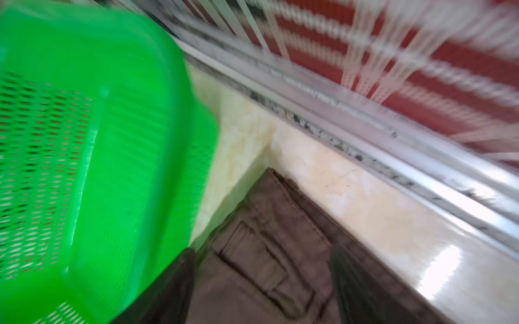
Work out how far the gripper fingertips are from the green basket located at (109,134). I need it in centimeters. About 27.5 centimeters.
